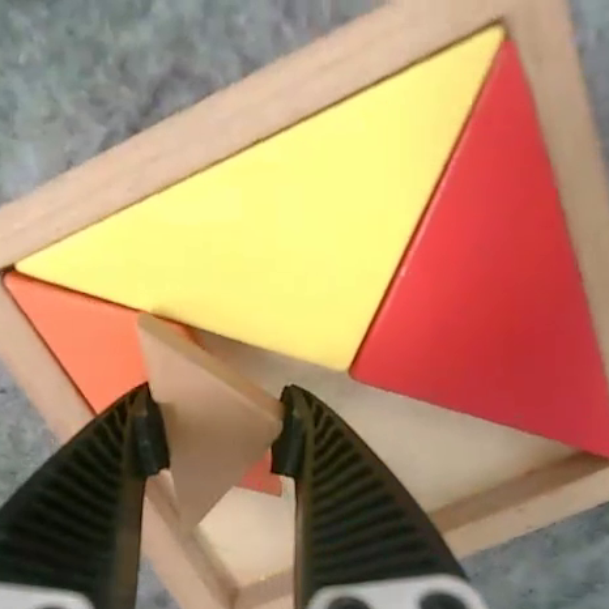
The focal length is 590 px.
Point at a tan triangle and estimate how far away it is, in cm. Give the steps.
Location: (201, 378)
Opposite edges: (166, 428), (279, 404)
Size in pixels = sqrt((279 - 166)^2 + (428 - 404)^2) = 116 px
Real size: about 2.3 cm
Distance = focal length * real size / size in pixels = 590 * 2.3 / 116 = 11.7 cm
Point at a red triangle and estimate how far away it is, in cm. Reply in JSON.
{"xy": [490, 299], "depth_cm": 12.5}
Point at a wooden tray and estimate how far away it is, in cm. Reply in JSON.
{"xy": [256, 98], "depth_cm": 10.7}
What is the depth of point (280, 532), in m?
0.15
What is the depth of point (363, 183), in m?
0.11
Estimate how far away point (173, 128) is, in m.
0.11
